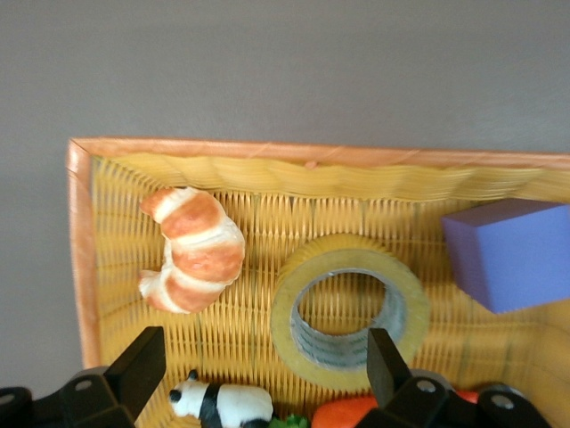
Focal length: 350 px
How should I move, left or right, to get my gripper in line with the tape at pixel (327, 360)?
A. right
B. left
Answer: A
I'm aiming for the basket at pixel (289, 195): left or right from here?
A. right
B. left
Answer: A
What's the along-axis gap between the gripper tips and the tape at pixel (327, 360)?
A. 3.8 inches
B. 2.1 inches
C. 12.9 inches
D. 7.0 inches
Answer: A
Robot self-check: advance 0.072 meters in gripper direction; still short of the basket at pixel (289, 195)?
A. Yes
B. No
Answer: A
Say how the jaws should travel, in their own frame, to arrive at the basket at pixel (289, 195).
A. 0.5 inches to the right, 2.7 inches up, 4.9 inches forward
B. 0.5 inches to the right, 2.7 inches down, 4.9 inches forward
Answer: A
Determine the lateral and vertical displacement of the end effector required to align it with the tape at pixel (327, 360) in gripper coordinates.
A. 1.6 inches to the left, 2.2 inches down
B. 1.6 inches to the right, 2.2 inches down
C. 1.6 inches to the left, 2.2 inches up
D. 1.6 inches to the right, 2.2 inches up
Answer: B
